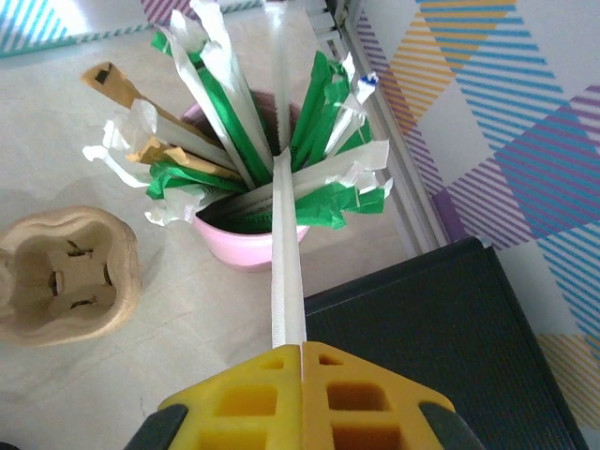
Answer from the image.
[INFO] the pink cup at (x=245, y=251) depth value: 10 inches
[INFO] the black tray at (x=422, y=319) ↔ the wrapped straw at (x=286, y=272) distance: 9 inches
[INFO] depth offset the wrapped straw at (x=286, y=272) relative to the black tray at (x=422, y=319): -7 inches
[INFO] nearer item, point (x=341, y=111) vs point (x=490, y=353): point (x=341, y=111)
